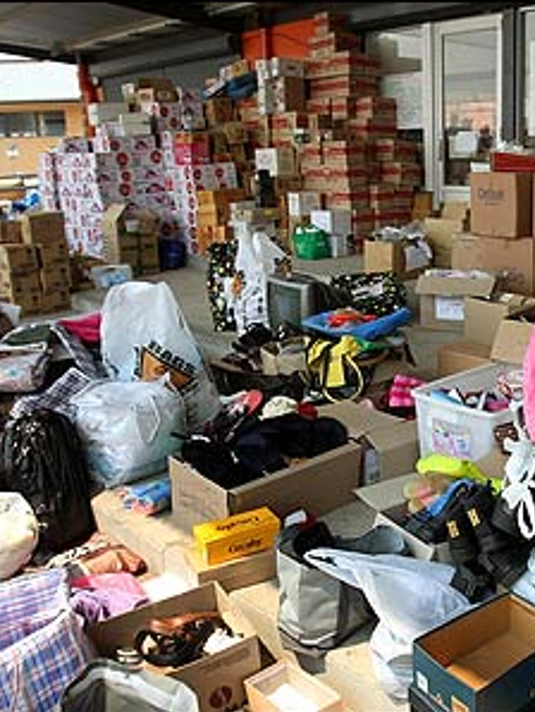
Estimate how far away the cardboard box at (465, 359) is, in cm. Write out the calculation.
Edge pixels: (436, 362), (489, 350)
True size ≈ 21.3 cm
Size in the image = √((489 - 436)² + (362 - 350)²) = 54 px
Focal length ≈ 760 px
Distance = focal length × true size / size in the image = 760 × 21.3 / 54 = 299.8 cm
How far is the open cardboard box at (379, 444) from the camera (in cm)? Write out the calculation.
Edge pixels: (320, 407), (413, 470)
True size ≈ 35.6 cm
Size in the image = √((413 - 320)² + (470 - 407)²) = 112 px
Distance = focal length × true size / size in the image = 760 × 35.6 / 112 = 241.6 cm
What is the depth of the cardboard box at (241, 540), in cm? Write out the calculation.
Edge pixels: (192, 549), (281, 525)
True size ≈ 23.5 cm
Size in the image = √((281 - 192)² + (549 - 525)²) = 92 px
Distance = focal length × true size / size in the image = 760 × 23.5 / 92 = 194.1 cm
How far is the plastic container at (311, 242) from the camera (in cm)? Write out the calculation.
Edge pixels: (292, 242), (330, 242)
True size ≈ 26.8 cm
Size in the image = 330 - 292 = 38 px
Distance = focal length × true size / size in the image = 760 × 26.8 / 38 = 536.0 cm
